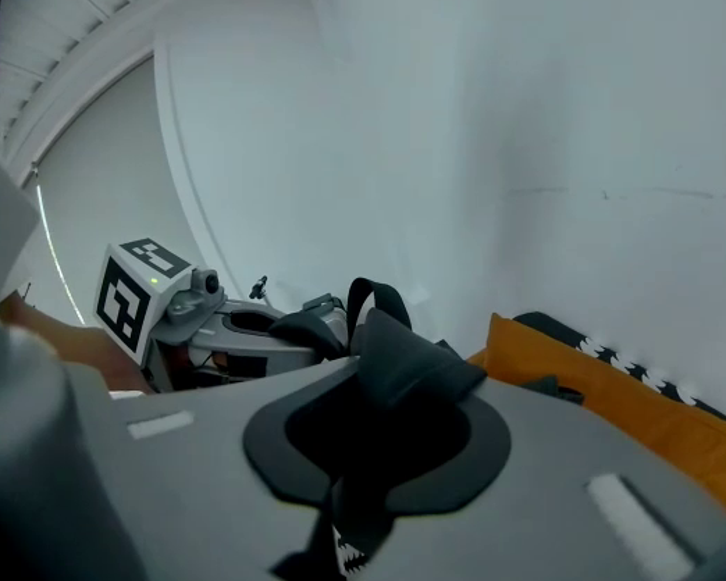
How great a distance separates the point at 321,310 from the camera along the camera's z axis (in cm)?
109.1

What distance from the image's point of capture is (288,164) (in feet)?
3.15

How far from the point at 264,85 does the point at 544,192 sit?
1347 millimetres

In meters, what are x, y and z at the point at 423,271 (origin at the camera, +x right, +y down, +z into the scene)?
(0.323, -0.097, 1.090)

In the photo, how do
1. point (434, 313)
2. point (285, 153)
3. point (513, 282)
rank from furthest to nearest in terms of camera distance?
point (434, 313) > point (285, 153) > point (513, 282)

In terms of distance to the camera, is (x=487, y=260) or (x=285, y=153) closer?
(x=487, y=260)

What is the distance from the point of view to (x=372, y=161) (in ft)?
3.35

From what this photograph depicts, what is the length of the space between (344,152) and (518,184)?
0.94 m

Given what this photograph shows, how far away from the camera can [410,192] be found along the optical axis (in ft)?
2.70

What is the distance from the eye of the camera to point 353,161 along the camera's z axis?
1013 millimetres

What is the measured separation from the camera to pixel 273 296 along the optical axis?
1.22 meters

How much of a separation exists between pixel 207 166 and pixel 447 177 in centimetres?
118.4

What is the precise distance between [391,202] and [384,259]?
347 millimetres

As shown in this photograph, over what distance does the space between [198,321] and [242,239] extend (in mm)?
1091

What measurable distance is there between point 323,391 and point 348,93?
1.34 meters

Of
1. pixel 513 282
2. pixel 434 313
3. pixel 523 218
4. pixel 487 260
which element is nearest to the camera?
pixel 523 218

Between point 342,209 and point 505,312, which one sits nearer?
point 505,312

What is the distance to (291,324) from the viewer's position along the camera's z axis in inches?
7.11

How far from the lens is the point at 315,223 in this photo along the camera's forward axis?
110.5 centimetres

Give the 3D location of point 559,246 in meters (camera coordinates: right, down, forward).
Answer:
(0.384, -0.074, 0.302)

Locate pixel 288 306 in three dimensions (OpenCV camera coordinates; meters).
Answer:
(-0.448, 0.101, 1.260)

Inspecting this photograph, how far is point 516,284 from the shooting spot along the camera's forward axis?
468 mm
